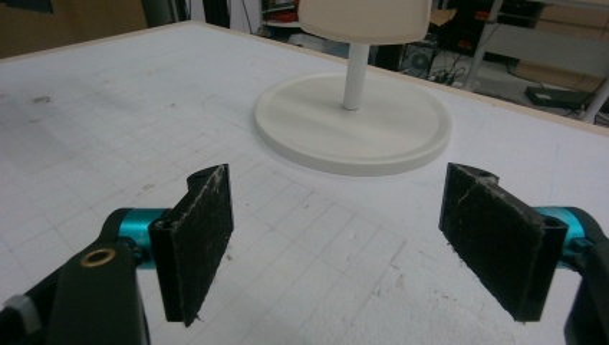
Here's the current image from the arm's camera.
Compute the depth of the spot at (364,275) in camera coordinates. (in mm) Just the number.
189
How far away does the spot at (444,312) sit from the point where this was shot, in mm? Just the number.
171
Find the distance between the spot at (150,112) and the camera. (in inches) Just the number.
13.6
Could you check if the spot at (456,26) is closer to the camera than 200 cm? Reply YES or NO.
NO
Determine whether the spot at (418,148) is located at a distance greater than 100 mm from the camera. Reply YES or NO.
YES
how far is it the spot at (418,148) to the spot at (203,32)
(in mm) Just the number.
511
